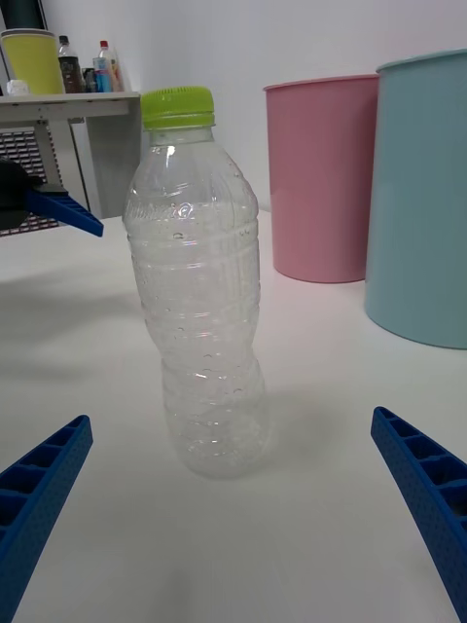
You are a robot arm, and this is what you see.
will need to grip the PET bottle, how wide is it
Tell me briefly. About 59 mm across.
